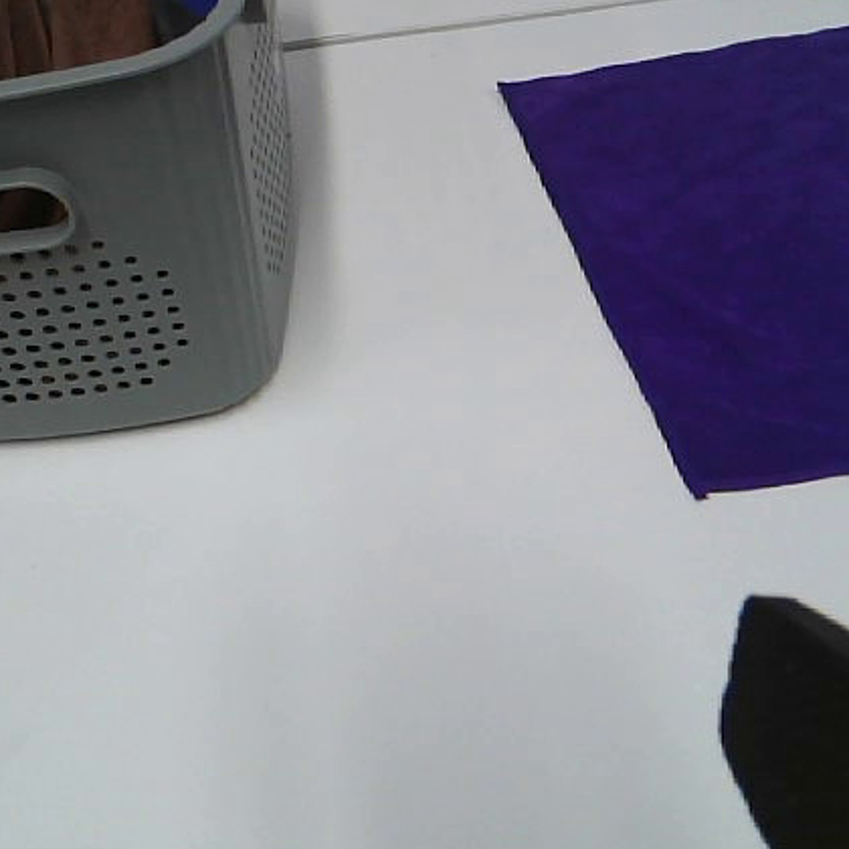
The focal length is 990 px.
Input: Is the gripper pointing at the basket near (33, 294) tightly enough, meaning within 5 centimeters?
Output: No
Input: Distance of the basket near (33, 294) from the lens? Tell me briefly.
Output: About 39.8 centimeters from the camera.
